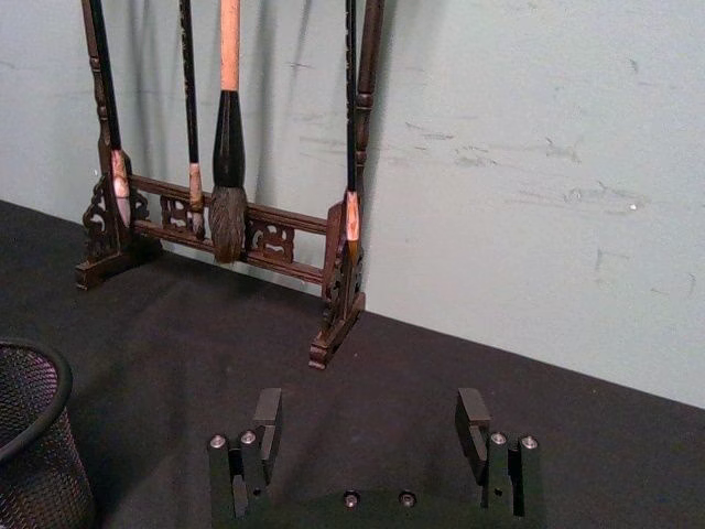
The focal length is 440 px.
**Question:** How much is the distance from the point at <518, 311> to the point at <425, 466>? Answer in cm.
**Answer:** 16.4 cm

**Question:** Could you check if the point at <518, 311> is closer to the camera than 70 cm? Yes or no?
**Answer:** yes

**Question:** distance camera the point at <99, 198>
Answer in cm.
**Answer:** 40.9 cm

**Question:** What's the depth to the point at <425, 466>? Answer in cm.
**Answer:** 27.5 cm

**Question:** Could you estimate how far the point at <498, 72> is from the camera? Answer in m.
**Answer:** 0.311 m

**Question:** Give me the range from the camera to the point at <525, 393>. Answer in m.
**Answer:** 0.343 m

